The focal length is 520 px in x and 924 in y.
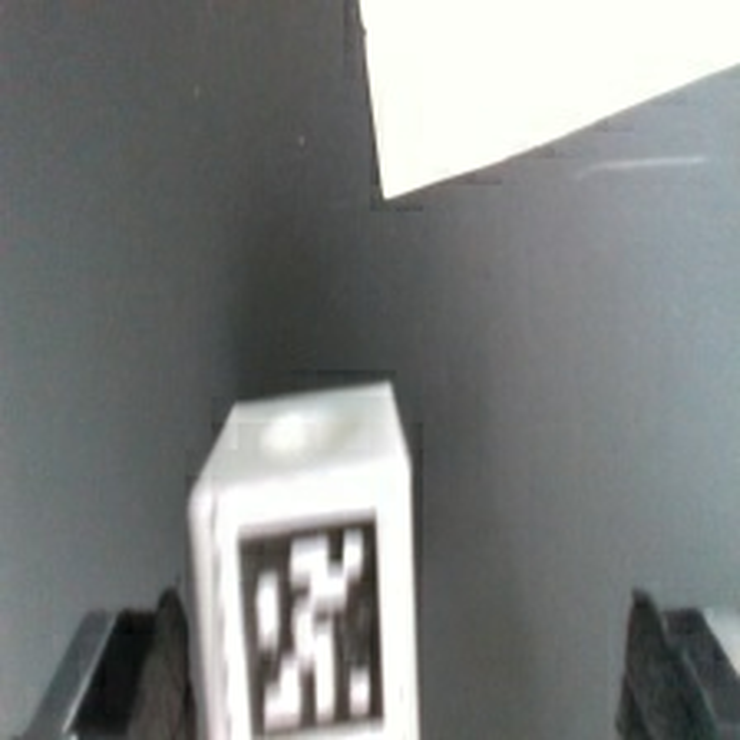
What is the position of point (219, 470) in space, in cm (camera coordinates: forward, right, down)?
(7.9, -2.4, 0.9)

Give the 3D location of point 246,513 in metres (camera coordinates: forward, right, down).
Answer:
(0.073, -0.018, 0.012)

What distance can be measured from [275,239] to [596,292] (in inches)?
2.53

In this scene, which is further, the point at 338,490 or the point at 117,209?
the point at 117,209

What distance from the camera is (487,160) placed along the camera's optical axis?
0.332ft

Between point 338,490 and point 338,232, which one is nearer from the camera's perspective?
point 338,490

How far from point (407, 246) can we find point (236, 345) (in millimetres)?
35

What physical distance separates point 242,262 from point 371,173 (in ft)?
0.09

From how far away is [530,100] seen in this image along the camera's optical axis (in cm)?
10.1

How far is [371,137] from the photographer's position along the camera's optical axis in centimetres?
10.0

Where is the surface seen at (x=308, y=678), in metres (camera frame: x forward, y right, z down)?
(0.076, -0.010, 0.026)

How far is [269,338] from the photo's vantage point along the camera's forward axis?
0.10 m

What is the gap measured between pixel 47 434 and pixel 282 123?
0.187 ft

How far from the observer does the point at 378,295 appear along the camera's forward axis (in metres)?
0.10

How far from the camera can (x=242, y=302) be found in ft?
0.33

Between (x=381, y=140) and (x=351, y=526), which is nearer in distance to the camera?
(x=351, y=526)

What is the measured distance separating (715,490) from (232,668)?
0.10m

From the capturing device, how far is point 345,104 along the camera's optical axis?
3.89 inches

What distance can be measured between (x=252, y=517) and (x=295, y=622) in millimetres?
11

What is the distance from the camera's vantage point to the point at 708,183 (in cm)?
10.4

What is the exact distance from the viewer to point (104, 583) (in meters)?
0.10
